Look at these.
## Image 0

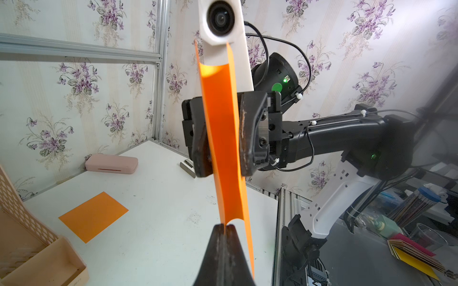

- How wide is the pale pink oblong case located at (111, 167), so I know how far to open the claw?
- 7.1 cm
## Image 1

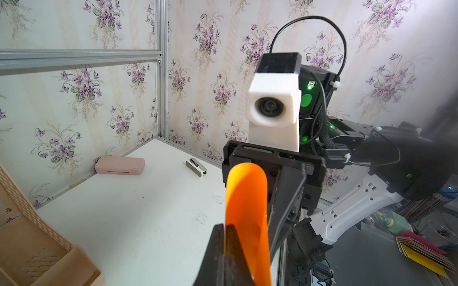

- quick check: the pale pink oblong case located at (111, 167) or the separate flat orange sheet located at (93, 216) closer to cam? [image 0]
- the separate flat orange sheet
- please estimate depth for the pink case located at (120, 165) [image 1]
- 62.9 cm
